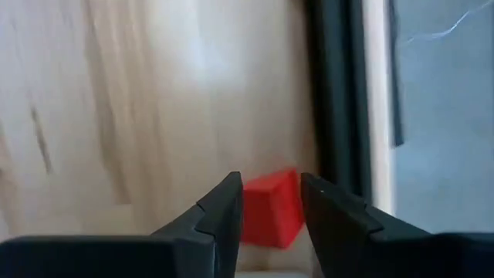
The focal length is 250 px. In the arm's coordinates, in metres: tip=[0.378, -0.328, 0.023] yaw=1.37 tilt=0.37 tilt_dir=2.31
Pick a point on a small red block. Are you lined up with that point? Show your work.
Small red block: at (269, 212)
Spot straight below the gripper: (262, 174)
Error right in the picture ≈ 0.000 m
Error up in the picture ≈ -0.016 m
Picture right, in the arm's axes = (cos(yaw), sin(yaw)) = (cos(1.37), sin(1.37)) = (0.199, 0.980)
Picture up, in the arm's axes = (-sin(yaw), cos(yaw)) = (-0.980, 0.199)
Move = error right · picture right + error up · picture up = 0.000 · (0.199, 0.980) + (-0.016) · (-0.980, 0.199) = (0.016, -0.003) m
Goal = tip + move = (0.378, -0.328) + (0.016, -0.003) = (0.394, -0.331) m
Length of the move = √(0.016² + (-0.003)²) = 0.016 m
Lined up (within 0.02 m)? 0.016 < 0.02, so yes
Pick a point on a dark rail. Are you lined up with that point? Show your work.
Dark rail: at (339, 100)
Spot straight below the gripper: (262, 174)
Error right in the picture ≈ 0.036 m
Error up in the picture ≈ 0.038 m
Picture right, in the arm's axes = (cos(yaw), sin(yaw)) = (cos(1.37), sin(1.37)) = (0.199, 0.980)
Picture up, in the arm's axes = (-sin(yaw), cos(yaw)) = (-0.980, 0.199)
Move = error right · picture right + error up · picture up = 0.036 · (0.199, 0.980) + 0.038 · (-0.980, 0.199) = (-0.030, 0.043) m
Goal = tip + move = (0.378, -0.328) + (-0.030, 0.043) = (0.348, -0.285) m
Length of the move = √((-0.030)² + 0.043²) = 0.052 m
Lined up (within 0.02 m)? 0.052 ≥ 0.02, so no
